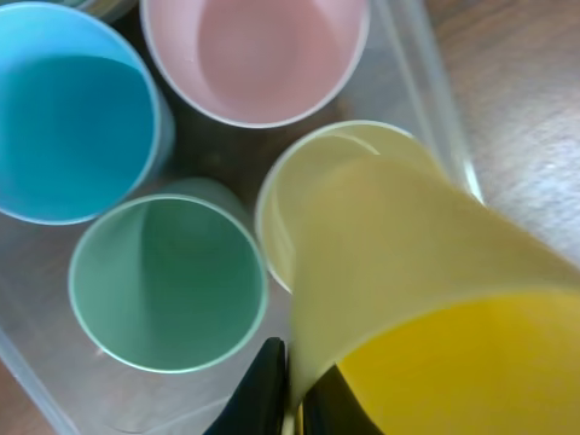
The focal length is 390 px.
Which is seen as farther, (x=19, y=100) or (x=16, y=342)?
(x=16, y=342)

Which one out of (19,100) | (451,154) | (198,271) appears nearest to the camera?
(19,100)

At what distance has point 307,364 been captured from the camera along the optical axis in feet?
0.249

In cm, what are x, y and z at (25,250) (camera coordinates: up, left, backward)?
(-2.0, 16.0, -23.9)

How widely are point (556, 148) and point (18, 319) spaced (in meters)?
0.356

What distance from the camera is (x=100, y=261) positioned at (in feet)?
0.565

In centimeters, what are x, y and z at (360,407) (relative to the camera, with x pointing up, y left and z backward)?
(-3.0, -1.1, -6.2)

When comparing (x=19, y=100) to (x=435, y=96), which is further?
(x=435, y=96)

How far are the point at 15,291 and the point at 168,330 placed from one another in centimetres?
13.3

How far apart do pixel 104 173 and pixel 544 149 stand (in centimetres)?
26.7

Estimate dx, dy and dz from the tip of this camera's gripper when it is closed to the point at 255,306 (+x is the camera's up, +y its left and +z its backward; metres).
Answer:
(-0.004, 0.016, -0.073)

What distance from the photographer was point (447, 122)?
0.236 m

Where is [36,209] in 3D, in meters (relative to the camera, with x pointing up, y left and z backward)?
(0.003, 0.098, -0.153)

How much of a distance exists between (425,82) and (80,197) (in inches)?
7.65

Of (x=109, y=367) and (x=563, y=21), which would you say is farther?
(x=109, y=367)

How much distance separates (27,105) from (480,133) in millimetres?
241

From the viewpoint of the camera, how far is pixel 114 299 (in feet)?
0.574

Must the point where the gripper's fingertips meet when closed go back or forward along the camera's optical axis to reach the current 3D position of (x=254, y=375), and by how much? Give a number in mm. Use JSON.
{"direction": "back", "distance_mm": 22}

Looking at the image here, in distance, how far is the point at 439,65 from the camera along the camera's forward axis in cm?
22.7

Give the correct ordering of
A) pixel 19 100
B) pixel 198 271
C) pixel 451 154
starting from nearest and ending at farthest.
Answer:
pixel 19 100
pixel 198 271
pixel 451 154

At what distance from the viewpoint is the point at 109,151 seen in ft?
0.738

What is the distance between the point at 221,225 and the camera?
8.79 inches

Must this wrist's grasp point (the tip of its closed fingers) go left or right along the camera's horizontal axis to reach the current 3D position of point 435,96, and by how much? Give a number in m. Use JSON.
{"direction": "right", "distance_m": 0.085}

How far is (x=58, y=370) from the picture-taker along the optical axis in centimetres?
25.8

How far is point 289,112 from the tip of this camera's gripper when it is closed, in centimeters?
9.1

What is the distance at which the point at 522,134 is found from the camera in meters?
0.239

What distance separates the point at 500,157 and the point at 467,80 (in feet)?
0.174
